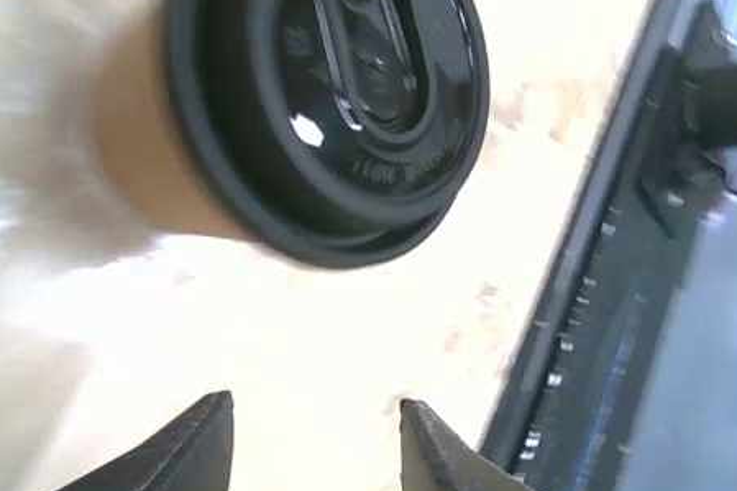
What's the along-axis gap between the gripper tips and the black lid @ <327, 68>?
4 centimetres

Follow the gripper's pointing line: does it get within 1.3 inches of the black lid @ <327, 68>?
no

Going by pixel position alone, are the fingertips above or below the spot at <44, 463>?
above

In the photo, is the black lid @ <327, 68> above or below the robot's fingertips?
above

